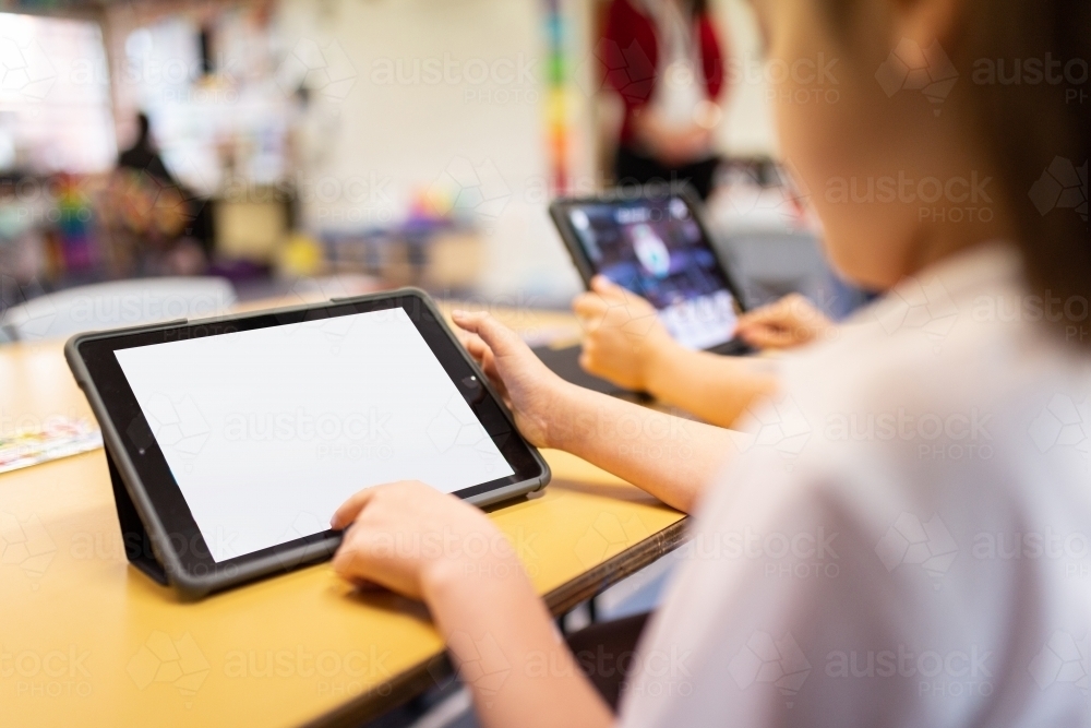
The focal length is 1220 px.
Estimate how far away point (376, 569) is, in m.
0.675
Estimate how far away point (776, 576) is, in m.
0.516
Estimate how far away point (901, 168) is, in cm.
54.5
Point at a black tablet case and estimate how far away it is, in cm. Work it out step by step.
Position in the image: (143, 511)
Opposite edges: (110, 481), (536, 449)
Span in pixels = √((536 − 110)² + (481 − 449)²) = 427 px
Actual span ≈ 25.0 cm
Depth = focal length × actual span ÷ span in pixels = 1220 × 25.0 ÷ 427 = 71.4 cm
